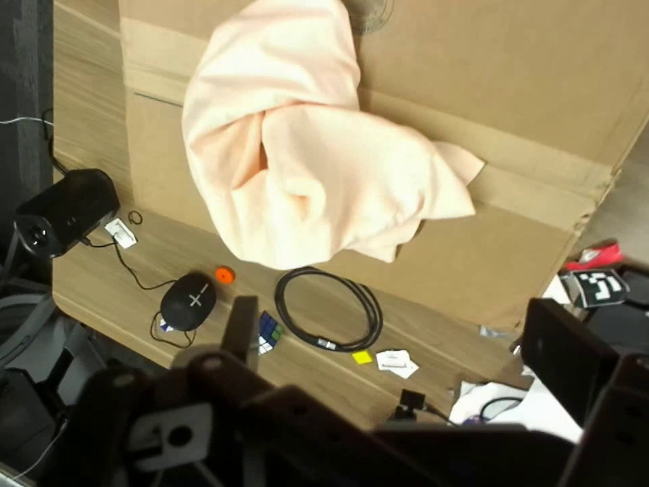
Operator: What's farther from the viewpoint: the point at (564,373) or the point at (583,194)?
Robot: point at (583,194)
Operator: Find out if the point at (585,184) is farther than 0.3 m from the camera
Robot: Yep
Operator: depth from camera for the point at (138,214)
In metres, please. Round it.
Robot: 0.99
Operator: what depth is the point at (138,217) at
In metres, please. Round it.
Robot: 0.99
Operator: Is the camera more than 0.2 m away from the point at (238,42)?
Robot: Yep
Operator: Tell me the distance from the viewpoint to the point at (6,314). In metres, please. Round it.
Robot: 1.85
